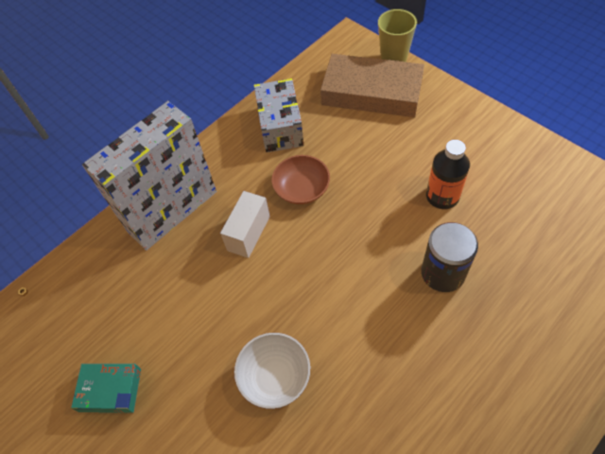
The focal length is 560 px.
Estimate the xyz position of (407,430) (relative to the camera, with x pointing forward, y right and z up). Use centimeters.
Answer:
(81.3, 15.4, -29.8)

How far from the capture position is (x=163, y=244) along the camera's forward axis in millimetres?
1002

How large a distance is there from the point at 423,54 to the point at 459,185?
1.736 metres

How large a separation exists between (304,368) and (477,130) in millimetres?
581

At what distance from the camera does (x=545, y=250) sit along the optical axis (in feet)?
3.102

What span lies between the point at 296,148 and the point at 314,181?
0.299ft

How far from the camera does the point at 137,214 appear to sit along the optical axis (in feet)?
3.014

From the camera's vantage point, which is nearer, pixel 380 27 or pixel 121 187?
pixel 121 187

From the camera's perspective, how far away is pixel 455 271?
2.781 ft

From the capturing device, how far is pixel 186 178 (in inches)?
37.76

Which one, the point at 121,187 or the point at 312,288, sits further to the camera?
the point at 312,288

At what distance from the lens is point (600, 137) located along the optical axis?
220.3 cm

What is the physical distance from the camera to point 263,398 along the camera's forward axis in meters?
0.839

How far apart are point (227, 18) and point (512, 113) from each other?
1967 millimetres

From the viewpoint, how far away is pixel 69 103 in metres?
2.496

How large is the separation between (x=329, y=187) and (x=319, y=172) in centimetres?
3.4

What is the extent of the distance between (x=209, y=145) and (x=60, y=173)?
1436mm

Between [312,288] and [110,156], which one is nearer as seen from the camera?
[110,156]

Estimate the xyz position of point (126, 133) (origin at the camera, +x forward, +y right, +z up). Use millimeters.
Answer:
(869, -276, 146)

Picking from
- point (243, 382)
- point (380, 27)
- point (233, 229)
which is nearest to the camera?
point (243, 382)

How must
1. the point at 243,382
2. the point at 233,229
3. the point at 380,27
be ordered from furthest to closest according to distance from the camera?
the point at 380,27, the point at 233,229, the point at 243,382

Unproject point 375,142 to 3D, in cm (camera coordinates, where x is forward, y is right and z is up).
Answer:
(108.8, 14.4, 16.6)

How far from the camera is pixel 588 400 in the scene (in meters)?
0.817
